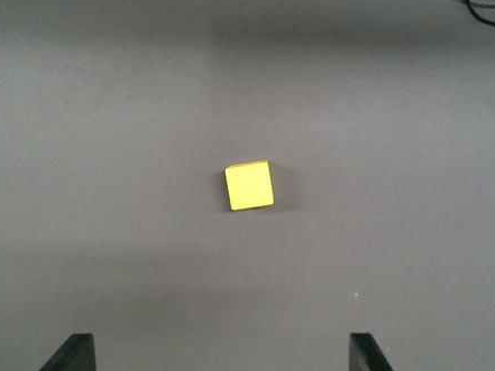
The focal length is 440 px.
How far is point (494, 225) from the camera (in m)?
0.55
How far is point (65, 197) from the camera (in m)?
0.57
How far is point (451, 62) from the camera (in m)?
0.52
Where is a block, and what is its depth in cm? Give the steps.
Pixel: (249, 185)
Endpoints: (225, 189), (274, 182)
Apparent span = √((274 − 225)² + (189 − 182)²) = 49 px
Physical span ≈ 5.7 cm
Distance = focal length × physical span ÷ apparent span = 440 × 5.7 ÷ 49 = 51.2 cm
